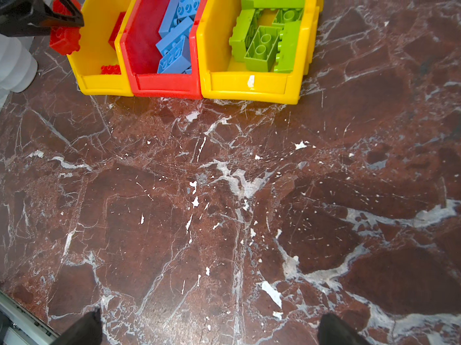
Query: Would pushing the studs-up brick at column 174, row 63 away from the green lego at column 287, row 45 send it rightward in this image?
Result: no
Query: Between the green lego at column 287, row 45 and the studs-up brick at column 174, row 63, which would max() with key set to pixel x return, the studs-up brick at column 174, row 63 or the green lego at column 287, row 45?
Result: the green lego
